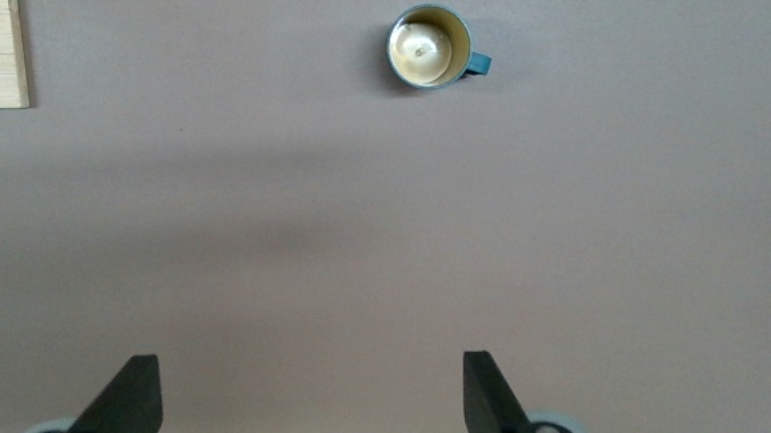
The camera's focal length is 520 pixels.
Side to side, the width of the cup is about 9 cm.
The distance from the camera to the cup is 59 cm.
